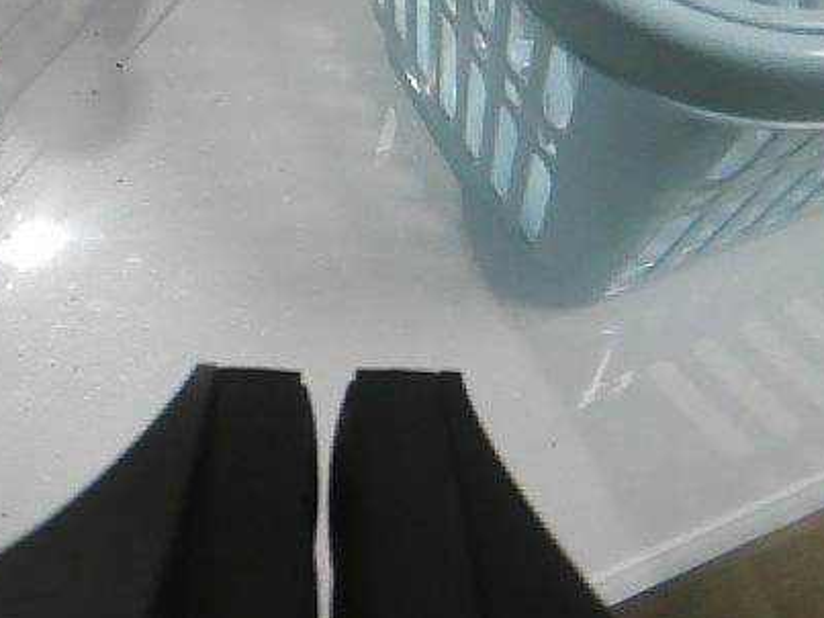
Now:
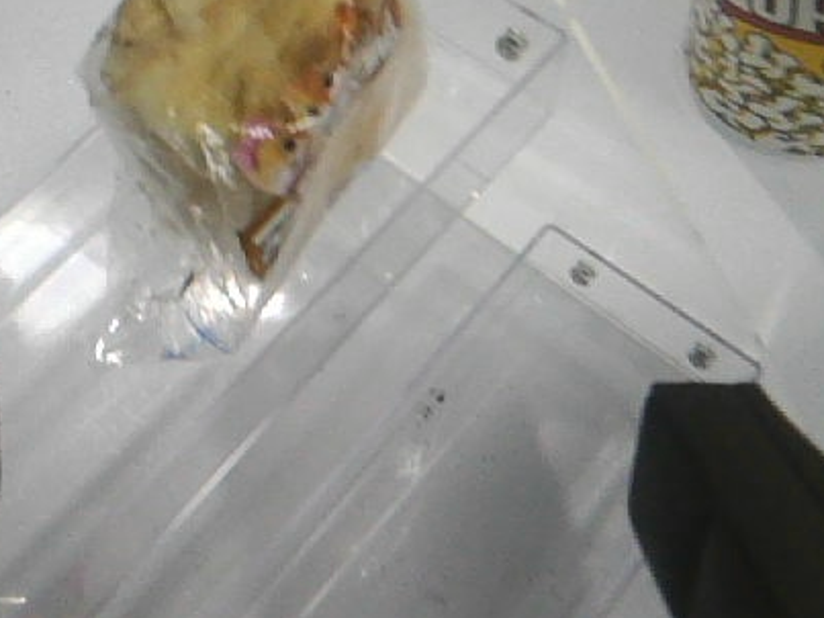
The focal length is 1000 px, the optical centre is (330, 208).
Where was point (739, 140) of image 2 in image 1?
out of view
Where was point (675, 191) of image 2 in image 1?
out of view
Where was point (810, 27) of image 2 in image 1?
out of view
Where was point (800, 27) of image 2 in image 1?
out of view
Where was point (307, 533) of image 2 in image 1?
out of view
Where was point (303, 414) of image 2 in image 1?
out of view
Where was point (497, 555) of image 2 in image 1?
out of view
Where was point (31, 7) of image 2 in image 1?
out of view
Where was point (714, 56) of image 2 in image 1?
out of view
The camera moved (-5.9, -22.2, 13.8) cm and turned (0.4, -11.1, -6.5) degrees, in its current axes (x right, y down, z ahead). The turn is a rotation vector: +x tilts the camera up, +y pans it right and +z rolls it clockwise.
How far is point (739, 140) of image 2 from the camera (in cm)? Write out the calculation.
Match in image 1: out of view, so can't triangulate
Depth by eye ≈ 38.0 cm
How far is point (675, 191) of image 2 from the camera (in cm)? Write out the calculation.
Match in image 1: out of view, so can't triangulate
Depth by eye ≈ 37.3 cm
